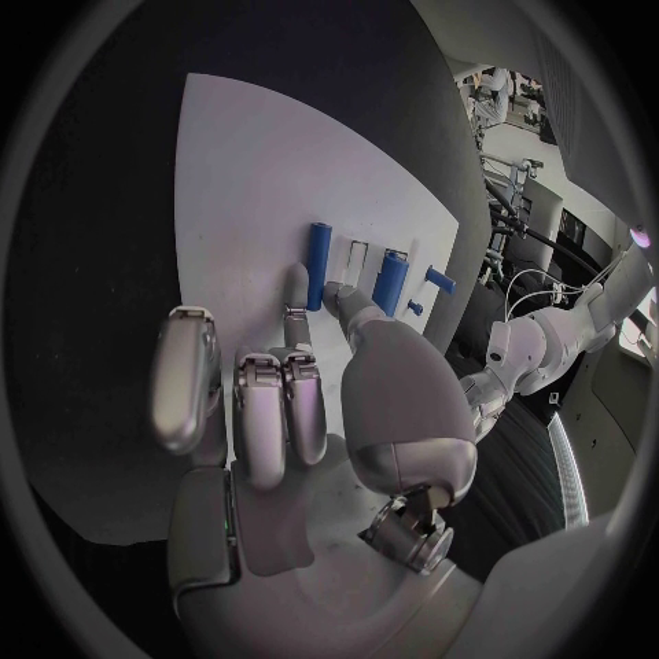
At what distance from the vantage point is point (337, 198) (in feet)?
0.395

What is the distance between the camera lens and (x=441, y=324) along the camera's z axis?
440 mm

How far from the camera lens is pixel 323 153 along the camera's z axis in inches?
3.92

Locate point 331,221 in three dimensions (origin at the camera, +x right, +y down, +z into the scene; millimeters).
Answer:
(5, -63, 126)

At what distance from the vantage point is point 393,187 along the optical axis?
5.72 inches

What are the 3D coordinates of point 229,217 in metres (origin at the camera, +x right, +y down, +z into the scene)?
(-0.052, -0.049, 0.087)

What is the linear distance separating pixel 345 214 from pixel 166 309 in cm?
13.3

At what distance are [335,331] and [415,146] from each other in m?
0.177

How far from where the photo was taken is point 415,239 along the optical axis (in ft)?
0.642

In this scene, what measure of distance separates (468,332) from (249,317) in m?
1.511

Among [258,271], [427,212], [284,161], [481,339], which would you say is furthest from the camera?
[481,339]

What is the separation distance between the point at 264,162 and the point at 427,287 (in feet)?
0.871

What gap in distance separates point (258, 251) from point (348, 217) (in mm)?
71

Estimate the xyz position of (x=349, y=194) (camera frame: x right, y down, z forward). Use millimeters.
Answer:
(18, -81, 124)

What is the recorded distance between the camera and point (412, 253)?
20.1 centimetres

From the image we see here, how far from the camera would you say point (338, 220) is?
0.129 meters

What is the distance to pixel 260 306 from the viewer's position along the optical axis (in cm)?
12.1

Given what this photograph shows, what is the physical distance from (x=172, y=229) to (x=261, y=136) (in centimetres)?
6.3

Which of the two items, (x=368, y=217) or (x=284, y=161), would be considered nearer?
(x=284, y=161)

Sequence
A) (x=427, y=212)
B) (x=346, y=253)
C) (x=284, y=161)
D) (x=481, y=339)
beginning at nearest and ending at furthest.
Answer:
(x=284, y=161) < (x=346, y=253) < (x=427, y=212) < (x=481, y=339)

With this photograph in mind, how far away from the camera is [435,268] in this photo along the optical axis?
0.851 ft

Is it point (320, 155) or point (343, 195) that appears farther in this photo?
point (343, 195)

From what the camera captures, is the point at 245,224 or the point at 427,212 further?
the point at 427,212
